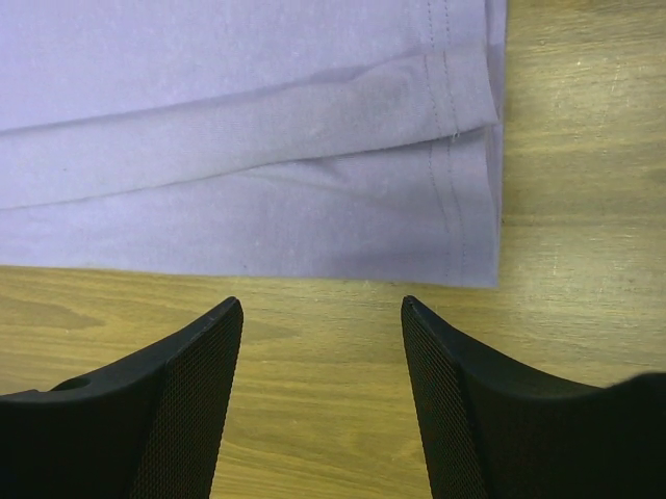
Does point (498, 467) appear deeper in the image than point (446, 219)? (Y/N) N
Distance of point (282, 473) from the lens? 249 millimeters
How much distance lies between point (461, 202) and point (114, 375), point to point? 132 millimeters
